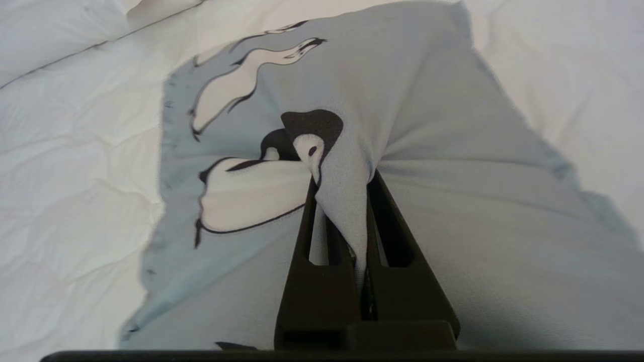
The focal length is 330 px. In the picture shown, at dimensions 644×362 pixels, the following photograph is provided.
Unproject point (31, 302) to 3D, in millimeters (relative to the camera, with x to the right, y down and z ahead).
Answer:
(-519, 213, 578)

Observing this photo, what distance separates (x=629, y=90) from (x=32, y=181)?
1126mm

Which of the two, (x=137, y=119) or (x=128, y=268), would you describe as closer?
(x=128, y=268)

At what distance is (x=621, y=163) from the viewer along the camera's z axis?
1.347ft

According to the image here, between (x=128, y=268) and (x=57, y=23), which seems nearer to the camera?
(x=128, y=268)

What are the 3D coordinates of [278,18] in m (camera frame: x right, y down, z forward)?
(-0.102, -0.380, 0.747)

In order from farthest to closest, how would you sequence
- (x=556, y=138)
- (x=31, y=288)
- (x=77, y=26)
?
(x=77, y=26), (x=31, y=288), (x=556, y=138)

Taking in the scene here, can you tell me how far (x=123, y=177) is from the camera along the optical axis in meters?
0.659

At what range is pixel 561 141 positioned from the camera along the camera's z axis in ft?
1.461

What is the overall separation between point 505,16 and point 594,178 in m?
0.328

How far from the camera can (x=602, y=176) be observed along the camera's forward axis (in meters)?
0.410

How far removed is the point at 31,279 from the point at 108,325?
224mm

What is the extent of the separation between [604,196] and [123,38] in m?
1.058

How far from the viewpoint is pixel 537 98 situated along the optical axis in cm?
48.2

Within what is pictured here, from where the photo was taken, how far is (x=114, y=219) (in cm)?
61.4

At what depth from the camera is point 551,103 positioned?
473 mm

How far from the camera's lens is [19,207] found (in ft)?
2.311

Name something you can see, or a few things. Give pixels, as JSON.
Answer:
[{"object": "pillow", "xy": [427, 125]}]
